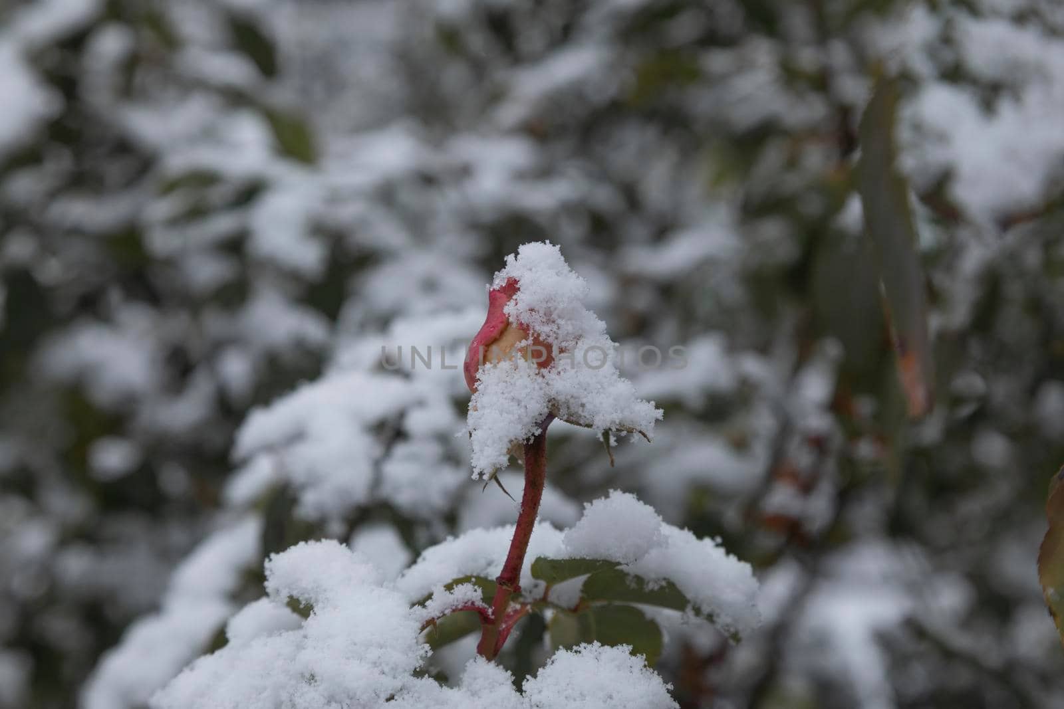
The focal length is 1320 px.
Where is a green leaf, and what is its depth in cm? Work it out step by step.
Pixel: (895, 248)
Opposite edges: (876, 85), (920, 414)
Size in pixels = sqrt((920 - 876)^2 + (414 - 85)^2) = 332 px
True size ≈ 7.6 cm
Depth = focal length * true size / size in pixels = 1320 * 7.6 / 332 = 30.2 cm
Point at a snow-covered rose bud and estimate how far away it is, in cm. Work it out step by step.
Pixel: (544, 361)
Opposite edges: (531, 244), (537, 430)
Size in pixels = sqrt((537 - 531)^2 + (430 - 244)^2) = 186 px
True size ≈ 3.3 cm
Depth = focal length * true size / size in pixels = 1320 * 3.3 / 186 = 23.4 cm
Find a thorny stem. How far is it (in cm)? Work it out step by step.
Pixel: (517, 547)
Opposite edges: (489, 659), (549, 414)
Size in pixels = sqrt((549 - 489)^2 + (659 - 414)^2) = 252 px
True size ≈ 4.7 cm
Depth = focal length * true size / size in pixels = 1320 * 4.7 / 252 = 24.6 cm
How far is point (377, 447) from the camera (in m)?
0.359
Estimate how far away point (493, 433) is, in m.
0.232
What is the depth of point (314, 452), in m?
0.352
